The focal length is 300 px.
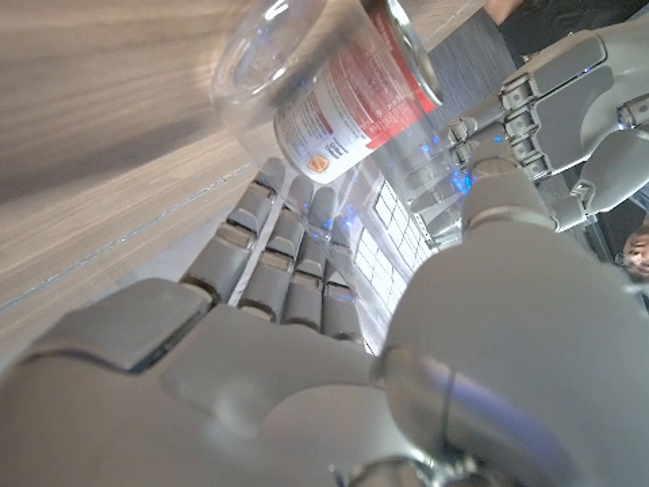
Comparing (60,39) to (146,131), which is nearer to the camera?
(60,39)

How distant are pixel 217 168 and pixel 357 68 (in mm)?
155

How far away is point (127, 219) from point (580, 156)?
36.9 cm

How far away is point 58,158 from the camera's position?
0.341 ft

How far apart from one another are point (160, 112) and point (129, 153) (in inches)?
1.04

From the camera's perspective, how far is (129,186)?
0.169m

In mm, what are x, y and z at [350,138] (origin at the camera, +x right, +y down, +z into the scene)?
(17, -62, 196)

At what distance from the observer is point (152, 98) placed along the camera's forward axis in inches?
4.38

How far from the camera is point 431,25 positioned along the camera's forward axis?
0.385 metres

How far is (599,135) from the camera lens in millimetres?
247

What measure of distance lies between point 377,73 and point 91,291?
421 mm

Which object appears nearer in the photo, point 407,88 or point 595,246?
point 407,88

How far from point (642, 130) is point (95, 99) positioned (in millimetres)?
349

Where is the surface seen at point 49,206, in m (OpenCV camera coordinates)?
(-0.116, -0.014, 0.127)

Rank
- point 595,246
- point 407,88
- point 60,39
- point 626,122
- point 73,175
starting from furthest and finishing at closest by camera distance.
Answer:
point 595,246
point 626,122
point 407,88
point 73,175
point 60,39

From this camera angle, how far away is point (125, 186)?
16.4 centimetres

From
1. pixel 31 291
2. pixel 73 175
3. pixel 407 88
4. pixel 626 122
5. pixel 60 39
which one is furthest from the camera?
pixel 626 122

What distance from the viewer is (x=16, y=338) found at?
1.057 ft

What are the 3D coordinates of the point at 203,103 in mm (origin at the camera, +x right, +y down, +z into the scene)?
(-57, -60, 143)

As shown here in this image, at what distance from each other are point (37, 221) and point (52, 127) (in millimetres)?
66

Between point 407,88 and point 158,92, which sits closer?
point 158,92

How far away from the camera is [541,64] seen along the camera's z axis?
0.247 meters

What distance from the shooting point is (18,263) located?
0.509 feet
